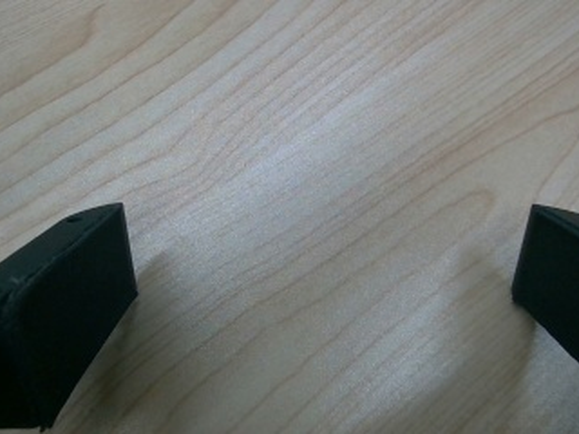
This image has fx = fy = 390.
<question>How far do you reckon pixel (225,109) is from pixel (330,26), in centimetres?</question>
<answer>Just about 4.9 cm.</answer>
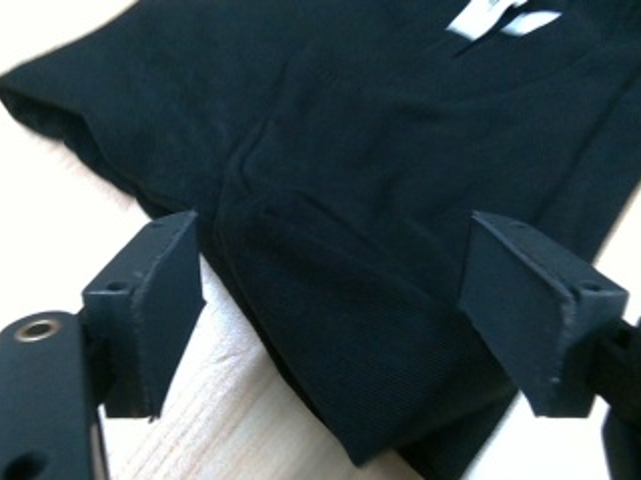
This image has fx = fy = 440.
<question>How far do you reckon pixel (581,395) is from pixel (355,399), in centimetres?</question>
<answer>Just about 5.2 cm.</answer>
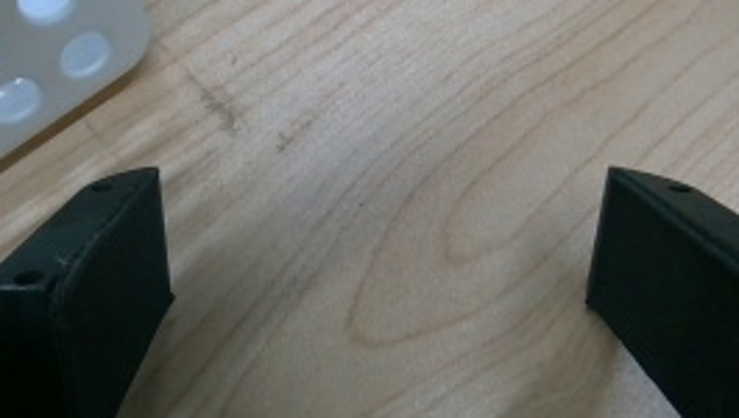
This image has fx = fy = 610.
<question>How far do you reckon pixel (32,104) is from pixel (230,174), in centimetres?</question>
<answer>Just about 3.9 cm.</answer>
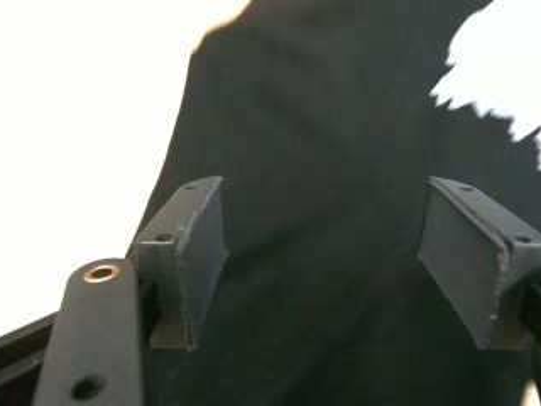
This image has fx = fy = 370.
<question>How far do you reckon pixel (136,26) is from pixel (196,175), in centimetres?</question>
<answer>Just about 13.5 cm.</answer>
